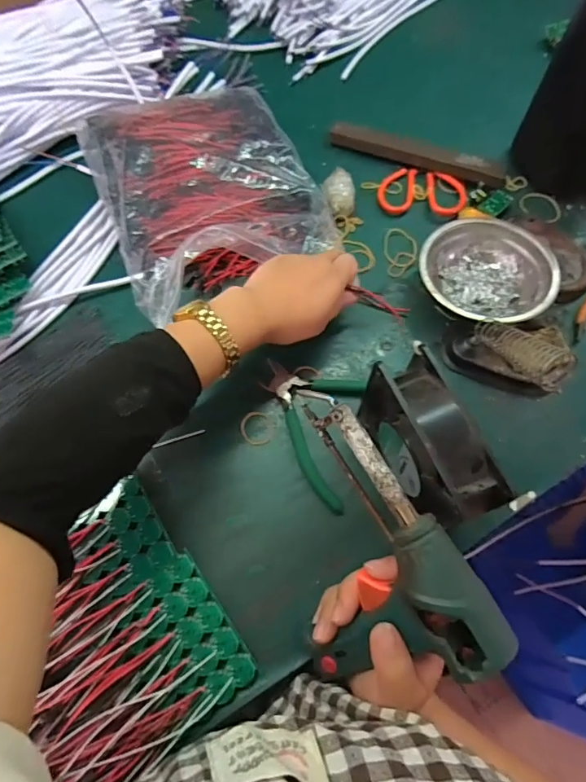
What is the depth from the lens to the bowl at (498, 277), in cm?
46.8
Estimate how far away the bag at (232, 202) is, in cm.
50.3
